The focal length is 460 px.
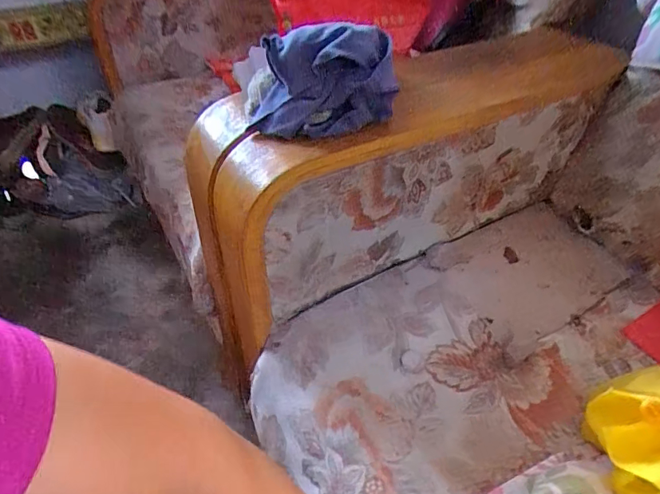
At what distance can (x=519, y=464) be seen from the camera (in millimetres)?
469

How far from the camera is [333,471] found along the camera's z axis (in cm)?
46.5

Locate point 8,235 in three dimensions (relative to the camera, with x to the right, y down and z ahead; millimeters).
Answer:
(-788, -28, 1117)

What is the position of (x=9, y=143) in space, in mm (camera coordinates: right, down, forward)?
(-800, -260, 1140)

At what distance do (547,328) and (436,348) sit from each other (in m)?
0.154

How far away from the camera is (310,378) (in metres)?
0.517

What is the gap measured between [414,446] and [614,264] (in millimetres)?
408

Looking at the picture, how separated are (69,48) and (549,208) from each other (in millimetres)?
1056

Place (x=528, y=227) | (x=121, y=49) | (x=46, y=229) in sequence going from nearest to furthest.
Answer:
(x=528, y=227)
(x=121, y=49)
(x=46, y=229)

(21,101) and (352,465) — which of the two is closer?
(352,465)

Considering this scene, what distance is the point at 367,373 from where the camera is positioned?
20.36 inches

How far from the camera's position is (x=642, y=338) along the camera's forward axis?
566mm

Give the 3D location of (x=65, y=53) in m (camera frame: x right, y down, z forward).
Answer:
(-0.605, -0.442, 1.042)

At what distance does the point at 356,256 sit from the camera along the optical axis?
1.786 ft

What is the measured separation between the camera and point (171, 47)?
1.017 m

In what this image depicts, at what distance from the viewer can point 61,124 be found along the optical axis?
1174mm

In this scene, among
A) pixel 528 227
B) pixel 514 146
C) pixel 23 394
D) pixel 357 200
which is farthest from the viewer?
pixel 528 227

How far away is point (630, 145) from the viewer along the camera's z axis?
61.2 centimetres

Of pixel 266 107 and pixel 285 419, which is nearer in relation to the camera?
pixel 266 107

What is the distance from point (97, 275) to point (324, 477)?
83.9 cm

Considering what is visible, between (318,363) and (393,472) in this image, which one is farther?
(318,363)

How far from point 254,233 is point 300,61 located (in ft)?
0.575

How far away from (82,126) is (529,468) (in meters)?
1.212
